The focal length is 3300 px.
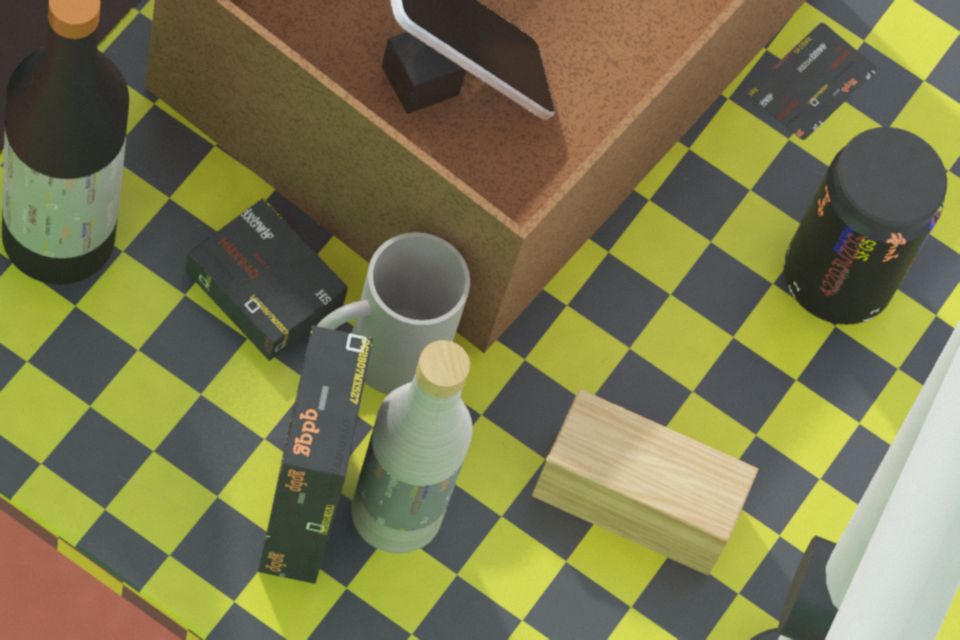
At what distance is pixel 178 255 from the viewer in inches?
87.23

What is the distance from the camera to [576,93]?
2.312 m

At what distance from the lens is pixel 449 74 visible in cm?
225.9

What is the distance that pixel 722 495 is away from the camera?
6.985 feet

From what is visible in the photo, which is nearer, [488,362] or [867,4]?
[488,362]

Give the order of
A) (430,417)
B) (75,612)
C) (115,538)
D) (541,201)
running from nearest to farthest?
(430,417)
(115,538)
(541,201)
(75,612)

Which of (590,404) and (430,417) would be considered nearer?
(430,417)

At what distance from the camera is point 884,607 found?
160.6 centimetres

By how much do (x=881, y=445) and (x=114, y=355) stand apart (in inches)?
20.43

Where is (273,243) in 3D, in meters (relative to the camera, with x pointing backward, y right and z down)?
(-2.198, -0.137, -0.051)

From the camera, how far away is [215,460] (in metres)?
2.155

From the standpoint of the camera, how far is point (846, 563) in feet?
6.300

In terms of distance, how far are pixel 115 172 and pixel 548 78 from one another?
0.365m

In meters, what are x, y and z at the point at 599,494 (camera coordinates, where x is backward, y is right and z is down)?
(-2.133, 0.077, 0.113)

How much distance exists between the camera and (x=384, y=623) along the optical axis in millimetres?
2124

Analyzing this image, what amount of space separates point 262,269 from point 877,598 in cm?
69.1

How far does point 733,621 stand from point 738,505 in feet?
0.276
